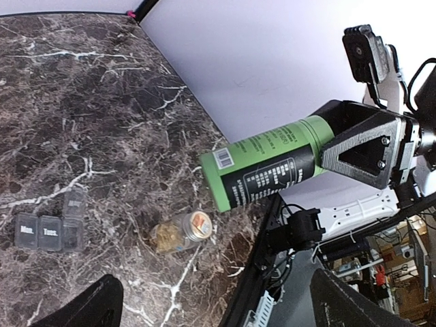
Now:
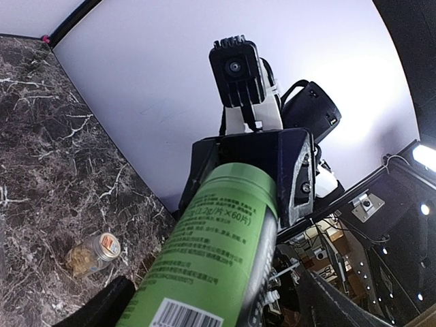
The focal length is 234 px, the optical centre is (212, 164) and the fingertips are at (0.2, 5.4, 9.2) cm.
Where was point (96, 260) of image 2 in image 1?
[183, 238]
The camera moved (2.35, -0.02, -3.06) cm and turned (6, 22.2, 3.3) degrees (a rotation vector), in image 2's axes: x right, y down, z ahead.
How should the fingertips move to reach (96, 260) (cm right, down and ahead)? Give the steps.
Match in image 1: (183, 238)
Lens distortion: too large to triangulate
Estimated depth ≈ 28.1 cm
Right of the camera ≈ -16.2 cm
Down from the camera ≈ 13.4 cm
From the fingertips = (right, down, depth) - fingertips = (-16.2, 13.4, 28.1) - (0.2, 5.4, 9.2) = (-16.4, 8.0, 18.9) cm
Is that point where the fingertips would close? no
